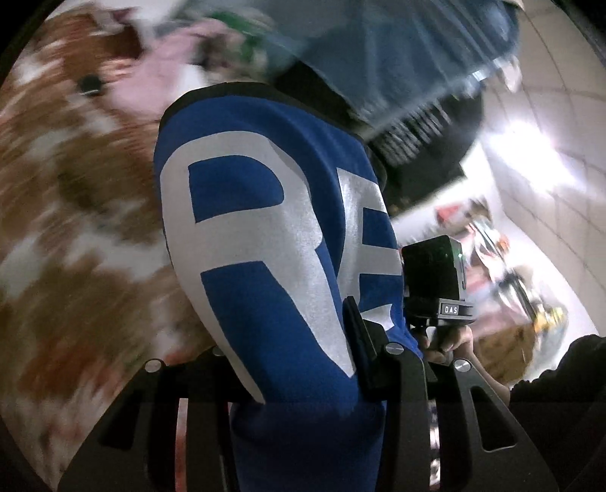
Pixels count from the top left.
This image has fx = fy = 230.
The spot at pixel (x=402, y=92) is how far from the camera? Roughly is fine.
0.50 m

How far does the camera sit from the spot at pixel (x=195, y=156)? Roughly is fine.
0.07 m

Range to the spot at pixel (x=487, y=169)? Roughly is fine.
2.81 m

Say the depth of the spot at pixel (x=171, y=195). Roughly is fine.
0.07 m

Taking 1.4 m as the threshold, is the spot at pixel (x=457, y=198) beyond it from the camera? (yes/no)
Yes

